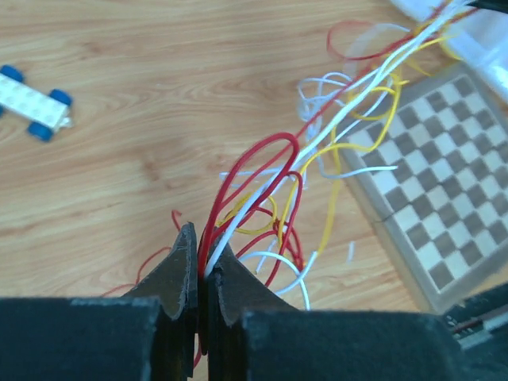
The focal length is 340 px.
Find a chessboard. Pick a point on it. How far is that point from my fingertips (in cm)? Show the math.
Where the fingertips would meet: at (203, 233), depth ≈ 14.9 cm
Chessboard: at (448, 205), depth ≈ 48.0 cm
Ahead = object depth − fingertip depth = 48.0 − 14.9 = 33.1 cm
Right of the fingertips ≈ 34.4 cm
Down from the fingertips ≈ 0.0 cm
Distance = √(ahead² + right² + down²) = √(33.1² + 34.4² + 0.0²) = 47.7 cm
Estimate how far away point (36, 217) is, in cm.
40.0
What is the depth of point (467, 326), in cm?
48.0
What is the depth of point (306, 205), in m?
0.467
